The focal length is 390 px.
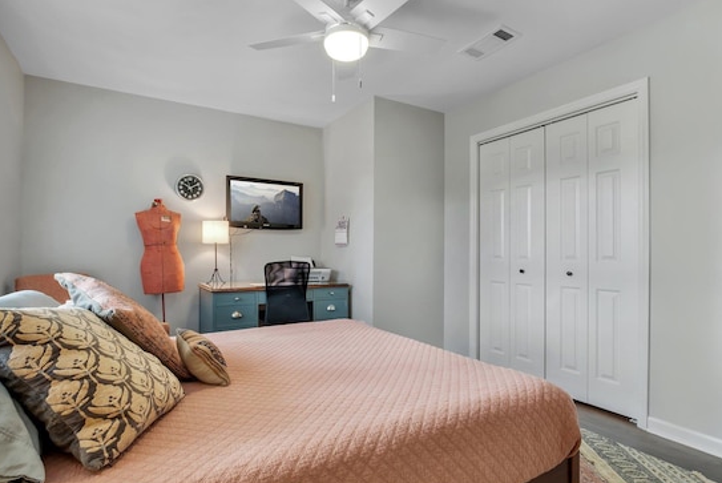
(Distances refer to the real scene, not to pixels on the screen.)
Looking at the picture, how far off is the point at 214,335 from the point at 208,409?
3.29 feet

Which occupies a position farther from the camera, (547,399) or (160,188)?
(160,188)

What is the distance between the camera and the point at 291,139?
4340 mm

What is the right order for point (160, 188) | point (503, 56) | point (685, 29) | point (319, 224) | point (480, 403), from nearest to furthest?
point (480, 403)
point (685, 29)
point (503, 56)
point (160, 188)
point (319, 224)

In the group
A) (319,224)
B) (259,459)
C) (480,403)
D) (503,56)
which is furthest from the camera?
(319,224)

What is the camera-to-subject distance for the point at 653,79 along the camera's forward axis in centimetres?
256

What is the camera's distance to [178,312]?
367 cm

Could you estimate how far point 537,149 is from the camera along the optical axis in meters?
3.24

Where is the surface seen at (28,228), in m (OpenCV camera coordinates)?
(-2.71, -0.11, 3.08)

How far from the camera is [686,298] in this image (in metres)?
2.37

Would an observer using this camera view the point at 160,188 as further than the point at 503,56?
Yes

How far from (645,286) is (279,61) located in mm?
2932

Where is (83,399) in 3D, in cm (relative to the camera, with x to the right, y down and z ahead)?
(-66, 37, 89)

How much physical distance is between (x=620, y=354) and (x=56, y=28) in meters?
4.28

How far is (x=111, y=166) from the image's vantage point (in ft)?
11.2

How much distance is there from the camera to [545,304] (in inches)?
124

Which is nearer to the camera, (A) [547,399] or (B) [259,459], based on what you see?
(B) [259,459]

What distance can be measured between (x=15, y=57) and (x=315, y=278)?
298 cm

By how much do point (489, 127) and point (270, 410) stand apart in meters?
3.22

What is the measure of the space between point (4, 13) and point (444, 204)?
3.63 m

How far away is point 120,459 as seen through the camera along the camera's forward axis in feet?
2.94

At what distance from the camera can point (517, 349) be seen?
3.36m

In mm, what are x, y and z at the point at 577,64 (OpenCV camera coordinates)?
(1583, -1295, 2959)
